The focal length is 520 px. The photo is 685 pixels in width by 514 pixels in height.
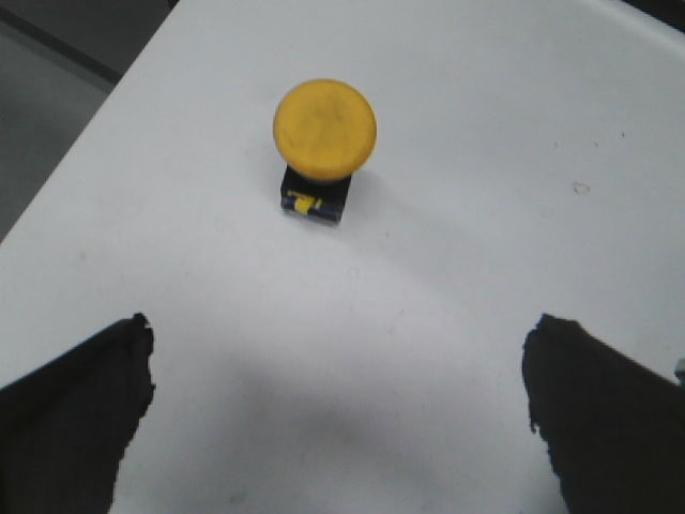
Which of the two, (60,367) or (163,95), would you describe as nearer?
(60,367)

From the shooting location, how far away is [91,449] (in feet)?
0.259

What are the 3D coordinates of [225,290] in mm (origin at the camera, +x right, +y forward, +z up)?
(-56, 247, -27)

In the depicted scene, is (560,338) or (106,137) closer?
(560,338)

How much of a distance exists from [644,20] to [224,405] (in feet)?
1.016

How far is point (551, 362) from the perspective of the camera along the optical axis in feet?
0.312

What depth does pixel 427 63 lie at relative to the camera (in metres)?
0.287

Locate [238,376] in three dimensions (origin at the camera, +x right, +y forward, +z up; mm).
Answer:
(-48, 238, -65)

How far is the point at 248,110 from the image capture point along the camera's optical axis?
0.890 ft

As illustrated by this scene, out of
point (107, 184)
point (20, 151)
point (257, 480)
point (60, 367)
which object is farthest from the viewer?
point (20, 151)

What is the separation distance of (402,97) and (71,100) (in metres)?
0.958

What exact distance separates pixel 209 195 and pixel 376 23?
0.434 ft

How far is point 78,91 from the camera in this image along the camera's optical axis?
3.401 feet

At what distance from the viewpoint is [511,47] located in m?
0.293

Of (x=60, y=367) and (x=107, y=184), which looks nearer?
(x=60, y=367)

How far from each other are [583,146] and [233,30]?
196mm

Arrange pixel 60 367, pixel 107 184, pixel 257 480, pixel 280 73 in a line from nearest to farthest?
pixel 60 367
pixel 257 480
pixel 107 184
pixel 280 73

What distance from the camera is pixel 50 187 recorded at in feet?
0.828

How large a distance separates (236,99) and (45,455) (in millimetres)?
227

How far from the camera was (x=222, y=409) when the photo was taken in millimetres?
234

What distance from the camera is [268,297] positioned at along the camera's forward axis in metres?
0.248

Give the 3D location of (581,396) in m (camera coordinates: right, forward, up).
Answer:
(0.039, 0.086, -0.027)
